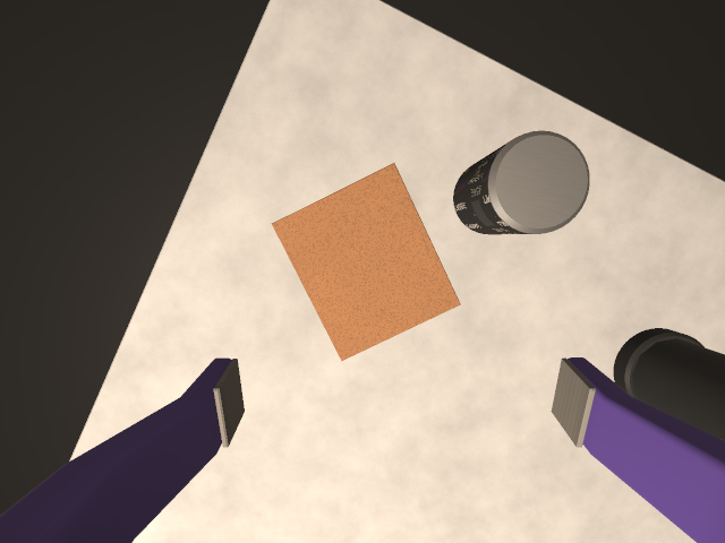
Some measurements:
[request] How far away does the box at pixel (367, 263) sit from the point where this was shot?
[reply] 35.3 cm
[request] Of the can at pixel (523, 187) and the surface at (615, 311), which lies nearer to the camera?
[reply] The can at pixel (523, 187)
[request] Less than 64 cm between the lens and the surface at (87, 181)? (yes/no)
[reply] No
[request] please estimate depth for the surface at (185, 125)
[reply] 116.3 cm
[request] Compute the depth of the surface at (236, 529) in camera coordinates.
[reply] 40.5 cm
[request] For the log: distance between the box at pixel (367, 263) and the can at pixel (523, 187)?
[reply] 15.4 cm
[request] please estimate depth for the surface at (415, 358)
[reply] 38.6 cm
